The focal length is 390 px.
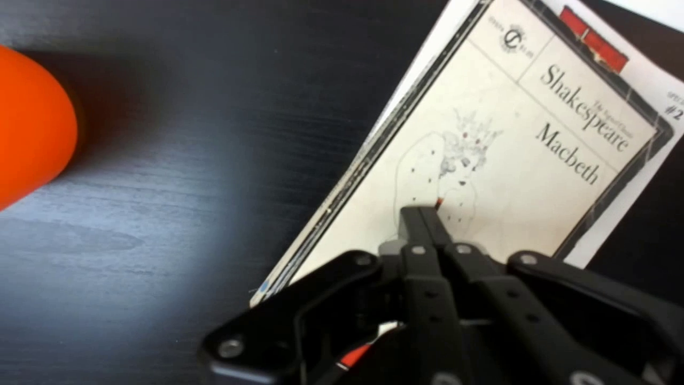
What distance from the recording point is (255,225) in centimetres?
18.6

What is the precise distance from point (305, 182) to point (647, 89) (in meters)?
0.18

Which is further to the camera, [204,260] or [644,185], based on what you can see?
[644,185]

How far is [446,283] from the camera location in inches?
4.05

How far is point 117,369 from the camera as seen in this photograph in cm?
19.1

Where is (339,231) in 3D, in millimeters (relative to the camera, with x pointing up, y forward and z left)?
(-18, 185, 3)

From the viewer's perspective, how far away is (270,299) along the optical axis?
0.10 metres

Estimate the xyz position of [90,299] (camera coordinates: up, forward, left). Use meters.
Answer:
(-0.049, 0.182, 0.118)

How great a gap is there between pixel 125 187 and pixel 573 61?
21.8 cm

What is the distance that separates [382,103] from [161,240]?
0.395ft

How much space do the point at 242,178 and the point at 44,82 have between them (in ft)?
0.27

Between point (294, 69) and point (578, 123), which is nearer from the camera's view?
point (294, 69)

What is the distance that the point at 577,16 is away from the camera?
188 millimetres

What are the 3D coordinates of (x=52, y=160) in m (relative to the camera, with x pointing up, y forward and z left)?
(0.012, 0.147, 0.109)

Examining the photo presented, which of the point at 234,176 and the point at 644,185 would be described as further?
the point at 644,185

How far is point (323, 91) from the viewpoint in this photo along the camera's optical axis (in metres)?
0.18

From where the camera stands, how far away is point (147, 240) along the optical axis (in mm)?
180

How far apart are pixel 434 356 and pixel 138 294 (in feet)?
0.53

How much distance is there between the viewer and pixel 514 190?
0.19 meters

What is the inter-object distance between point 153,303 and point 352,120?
129 millimetres

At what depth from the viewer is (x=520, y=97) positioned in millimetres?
188
